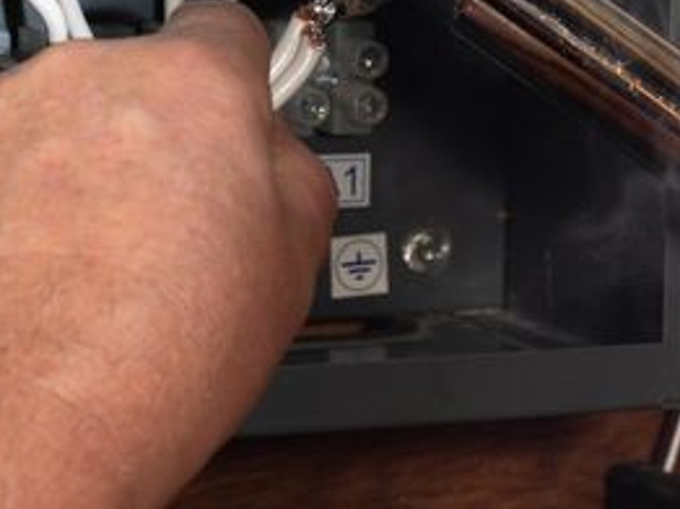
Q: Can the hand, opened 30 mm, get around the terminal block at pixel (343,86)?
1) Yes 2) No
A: 1)
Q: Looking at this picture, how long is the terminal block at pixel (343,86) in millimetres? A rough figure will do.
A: 27 mm.
